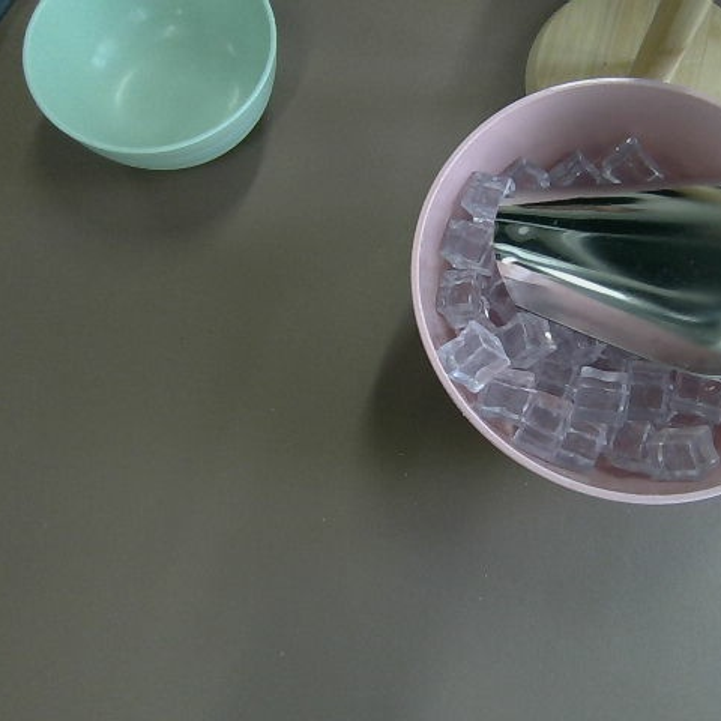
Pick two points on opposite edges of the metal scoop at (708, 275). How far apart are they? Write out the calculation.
Actual size ≈ 8.2 cm
Edges: (708, 187), (708, 374)
Apparent size = 374 - 187 = 187 px
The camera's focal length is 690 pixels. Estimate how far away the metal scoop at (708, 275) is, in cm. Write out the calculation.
Distance = focal length * actual size / apparent size = 690 * 8.2 / 187 = 30.3 cm
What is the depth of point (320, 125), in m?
0.425
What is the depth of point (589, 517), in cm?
37.2
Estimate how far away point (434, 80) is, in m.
0.436
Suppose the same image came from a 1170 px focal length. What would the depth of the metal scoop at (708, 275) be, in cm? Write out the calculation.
Distance = focal length * actual size / apparent size = 1170 * 8.2 / 187 = 51.3 cm
